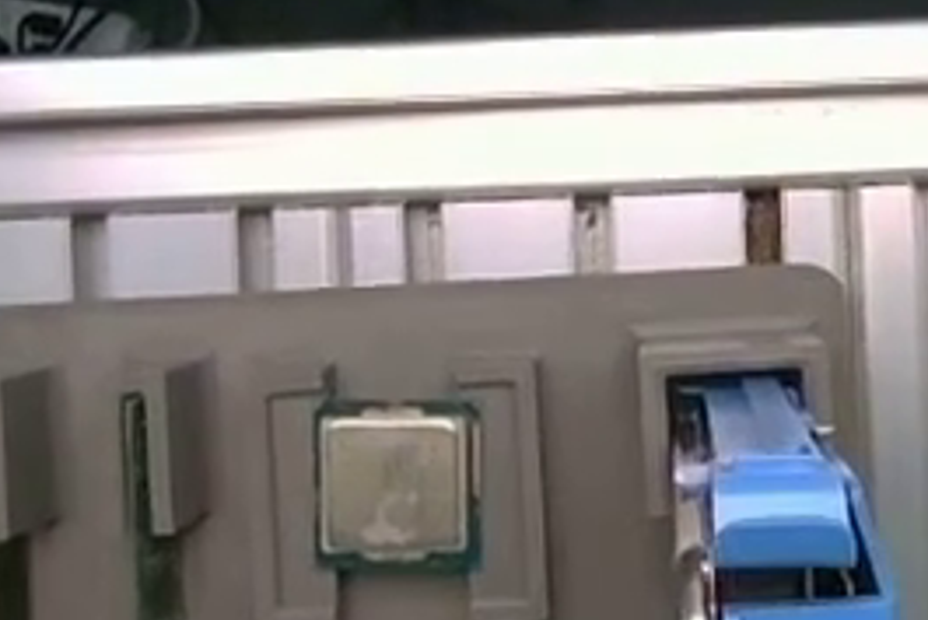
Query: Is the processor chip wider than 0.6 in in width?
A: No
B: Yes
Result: B
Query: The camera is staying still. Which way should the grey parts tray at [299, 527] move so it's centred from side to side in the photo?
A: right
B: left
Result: A
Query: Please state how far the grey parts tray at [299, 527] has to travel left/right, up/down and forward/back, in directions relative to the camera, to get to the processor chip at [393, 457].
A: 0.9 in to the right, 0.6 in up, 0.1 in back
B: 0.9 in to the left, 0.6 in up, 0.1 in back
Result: A
